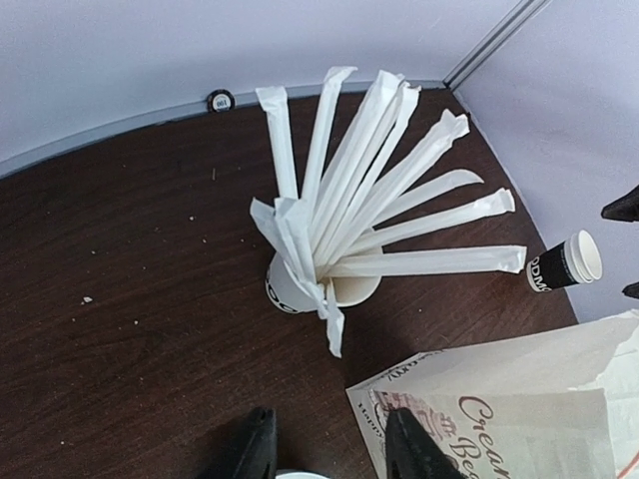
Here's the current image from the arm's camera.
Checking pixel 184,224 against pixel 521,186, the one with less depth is pixel 184,224.
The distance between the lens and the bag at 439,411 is 213 millimeters.
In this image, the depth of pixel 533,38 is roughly 505 millimeters.
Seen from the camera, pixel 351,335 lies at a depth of 365 millimeters.
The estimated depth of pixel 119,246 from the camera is 294 millimeters.
